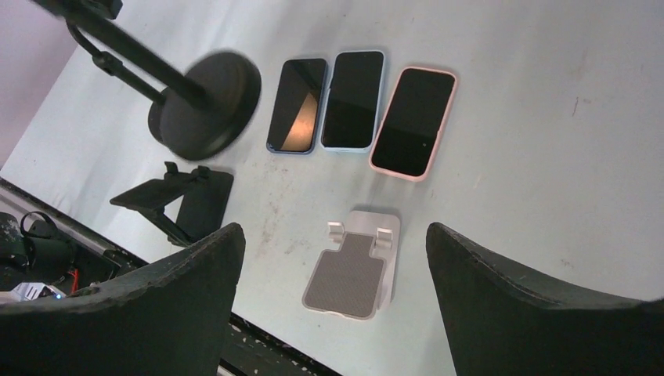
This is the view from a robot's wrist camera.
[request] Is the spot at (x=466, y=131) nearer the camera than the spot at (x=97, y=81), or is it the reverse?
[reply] Of the spot at (x=97, y=81) and the spot at (x=466, y=131), the one nearer the lens is the spot at (x=466, y=131).
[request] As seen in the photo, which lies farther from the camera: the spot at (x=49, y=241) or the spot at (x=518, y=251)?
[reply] Between the spot at (x=49, y=241) and the spot at (x=518, y=251), the greater distance from the camera belongs to the spot at (x=49, y=241).
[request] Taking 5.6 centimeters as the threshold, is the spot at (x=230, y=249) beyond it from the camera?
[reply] Yes.
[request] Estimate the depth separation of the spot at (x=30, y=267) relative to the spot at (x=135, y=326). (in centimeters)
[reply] The extra depth of the spot at (x=30, y=267) over the spot at (x=135, y=326) is 36.8 centimeters.
